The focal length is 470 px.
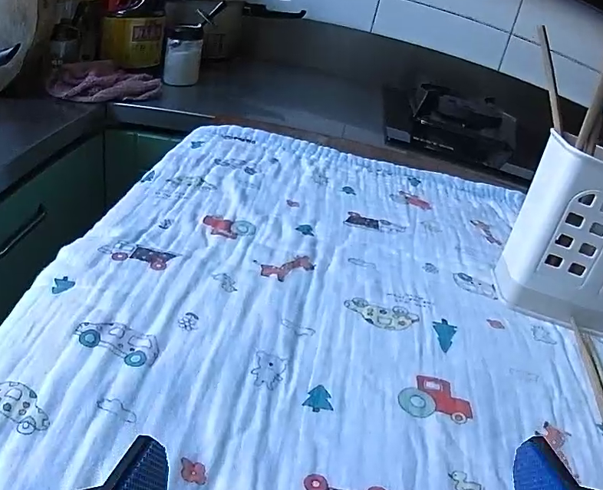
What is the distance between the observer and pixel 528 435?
0.244m

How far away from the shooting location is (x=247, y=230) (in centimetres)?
38.8

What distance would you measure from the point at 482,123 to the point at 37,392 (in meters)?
0.854

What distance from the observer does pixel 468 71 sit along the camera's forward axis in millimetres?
1054

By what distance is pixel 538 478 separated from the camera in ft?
0.291

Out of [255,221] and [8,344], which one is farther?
[255,221]

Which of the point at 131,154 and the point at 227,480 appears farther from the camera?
the point at 131,154

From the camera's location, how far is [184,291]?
0.986ft

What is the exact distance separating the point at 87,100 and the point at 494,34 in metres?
0.917

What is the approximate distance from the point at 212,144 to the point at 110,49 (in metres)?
0.430

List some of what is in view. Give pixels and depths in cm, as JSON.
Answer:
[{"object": "cloth", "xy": [306, 355], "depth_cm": 27.3}]

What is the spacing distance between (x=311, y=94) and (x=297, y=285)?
628 millimetres

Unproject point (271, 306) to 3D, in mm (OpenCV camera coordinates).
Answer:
(-20, 40, 304)

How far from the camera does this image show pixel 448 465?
21.7cm

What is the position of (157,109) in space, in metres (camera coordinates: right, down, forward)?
(-0.218, -0.209, 0.677)

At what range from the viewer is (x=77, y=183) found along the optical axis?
66.1 cm

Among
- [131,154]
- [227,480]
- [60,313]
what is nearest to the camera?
[227,480]

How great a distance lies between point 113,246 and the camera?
1.072 feet
